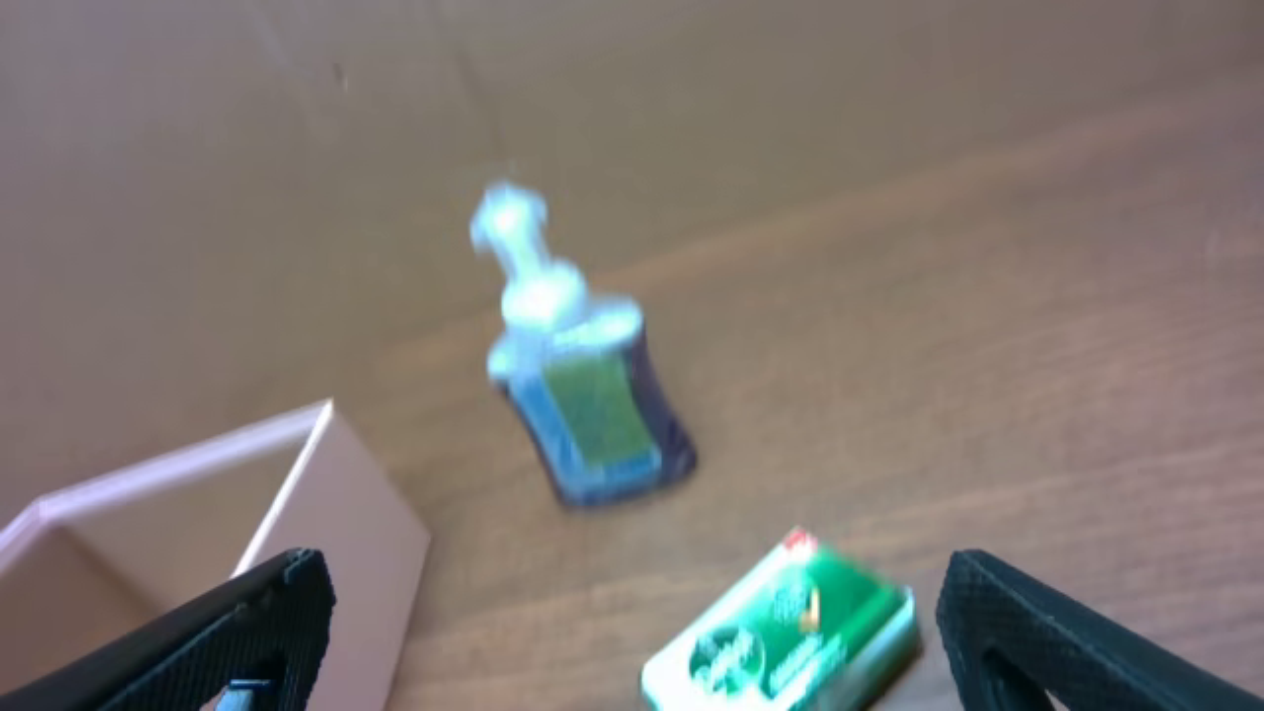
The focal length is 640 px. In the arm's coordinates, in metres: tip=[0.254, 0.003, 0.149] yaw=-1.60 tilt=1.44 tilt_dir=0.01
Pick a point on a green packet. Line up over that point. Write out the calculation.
Green packet: pixel (800, 642)
Where the gripper would land: below the picture
Offset right in the picture: about 0.018 m
Offset up in the picture: about 0.071 m
Picture right, in the arm's axes = (cos(yaw), sin(yaw)) = (cos(-1.60), sin(-1.60)) = (-0.029, -1.000)
Picture up, in the arm's axes = (-sin(yaw), cos(yaw)) = (1.000, -0.029)
Move = offset right * picture right + offset up * picture up = 0.018 * (-0.029, -1.000) + 0.071 * (1.000, -0.029) = (0.070, -0.020) m
Target = tip + move = (0.254, 0.003) + (0.070, -0.020) = (0.324, -0.017) m
Length of the move = sqrt(0.070^2 + (-0.020)^2) = 0.073 m
Already lined up (within 0.02 m)? 0.073 >= 0.02, so no
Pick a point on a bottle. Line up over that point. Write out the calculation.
Bottle: pixel (567, 358)
Where the gripper would land: below the picture
Offset right in the picture: about -0.054 m
Offset up in the picture: about 0.192 m
Picture right, in the arm's axes = (cos(yaw), sin(yaw)) = (cos(-1.60), sin(-1.60)) = (-0.029, -1.000)
Picture up, in the arm's axes = (-sin(yaw), cos(yaw)) = (1.000, -0.029)
Move = offset right * picture right + offset up * picture up = -0.054 * (-0.029, -1.000) + 0.192 * (1.000, -0.029) = (0.194, 0.048) m
Target = tip + move = (0.254, 0.003) + (0.194, 0.048) = (0.448, 0.051) m
Length of the move = sqrt(0.194^2 + 0.048^2) = 0.200 m
Already lined up (within 0.02 m)? 0.200 >= 0.02, so no
